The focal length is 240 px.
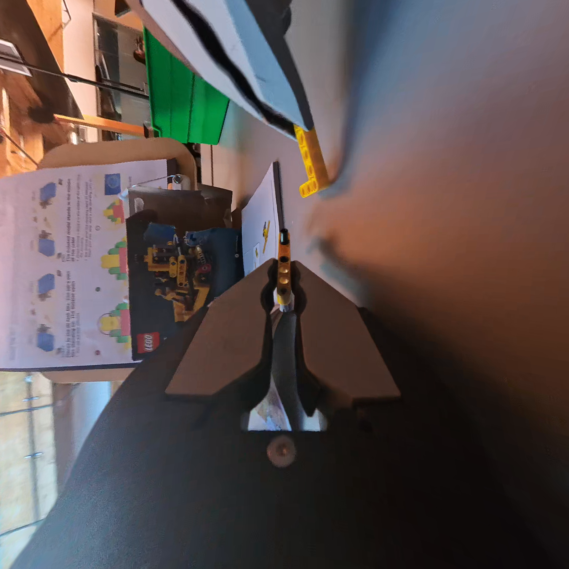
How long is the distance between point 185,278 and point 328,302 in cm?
20.9

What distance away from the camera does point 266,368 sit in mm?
75

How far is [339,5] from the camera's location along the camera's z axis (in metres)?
0.127

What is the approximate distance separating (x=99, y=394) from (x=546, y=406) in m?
6.708

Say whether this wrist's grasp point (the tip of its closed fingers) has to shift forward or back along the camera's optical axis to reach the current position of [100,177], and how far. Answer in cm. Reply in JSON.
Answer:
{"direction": "forward", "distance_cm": 19.1}

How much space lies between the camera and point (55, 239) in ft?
1.114

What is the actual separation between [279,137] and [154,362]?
197 mm

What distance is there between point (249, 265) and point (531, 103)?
0.226 meters

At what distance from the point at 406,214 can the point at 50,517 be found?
12.6cm

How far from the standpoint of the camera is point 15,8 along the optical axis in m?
3.224

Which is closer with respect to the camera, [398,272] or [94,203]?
[398,272]

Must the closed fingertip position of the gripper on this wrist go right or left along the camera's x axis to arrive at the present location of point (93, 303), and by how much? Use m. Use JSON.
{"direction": "left", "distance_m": 0.264}

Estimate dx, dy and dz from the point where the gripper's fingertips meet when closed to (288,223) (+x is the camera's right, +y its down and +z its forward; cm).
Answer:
(0.3, -3.3, 3.6)

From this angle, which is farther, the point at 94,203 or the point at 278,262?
the point at 94,203

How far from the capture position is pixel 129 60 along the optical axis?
4799mm

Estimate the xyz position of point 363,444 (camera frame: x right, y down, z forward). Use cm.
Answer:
(1.7, 3.4, 5.1)

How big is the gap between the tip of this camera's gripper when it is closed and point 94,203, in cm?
34.4

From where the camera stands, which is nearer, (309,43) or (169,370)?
(169,370)

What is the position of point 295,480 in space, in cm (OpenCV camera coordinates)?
(0.2, 3.7, 4.6)

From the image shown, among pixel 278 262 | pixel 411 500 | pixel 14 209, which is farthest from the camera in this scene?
pixel 14 209

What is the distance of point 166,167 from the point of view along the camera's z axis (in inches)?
13.28

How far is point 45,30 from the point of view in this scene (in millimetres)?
4515

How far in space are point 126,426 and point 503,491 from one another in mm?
105

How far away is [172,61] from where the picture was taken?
27.9 centimetres

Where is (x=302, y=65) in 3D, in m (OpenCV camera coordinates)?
(0.012, -0.149, 0.163)

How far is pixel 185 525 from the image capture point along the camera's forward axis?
0.041 m

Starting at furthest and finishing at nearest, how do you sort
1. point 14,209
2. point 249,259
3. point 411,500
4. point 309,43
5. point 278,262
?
point 14,209
point 249,259
point 309,43
point 278,262
point 411,500
